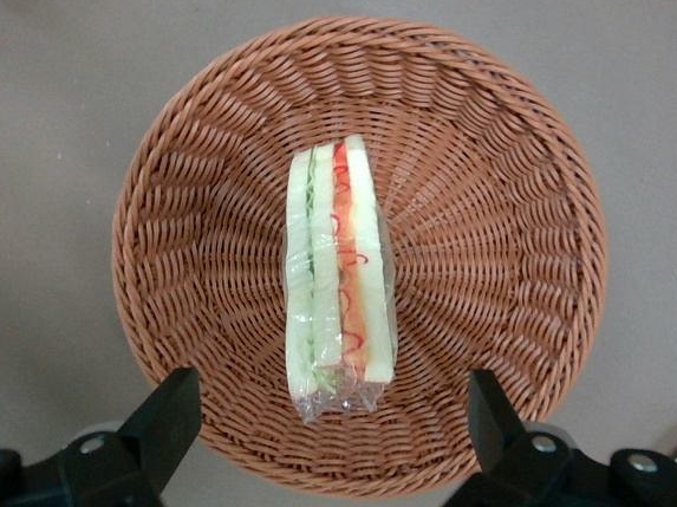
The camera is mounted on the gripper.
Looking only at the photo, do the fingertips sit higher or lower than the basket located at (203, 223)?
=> The fingertips are lower in the photo.
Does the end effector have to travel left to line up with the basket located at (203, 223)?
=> yep
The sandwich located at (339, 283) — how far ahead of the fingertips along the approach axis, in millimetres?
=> The sandwich located at (339, 283) is 59 millimetres ahead.
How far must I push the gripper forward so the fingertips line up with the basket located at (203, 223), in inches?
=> It's 6.1 inches.
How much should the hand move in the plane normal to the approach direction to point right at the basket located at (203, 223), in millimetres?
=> Move 101 millimetres left and 31 millimetres up.
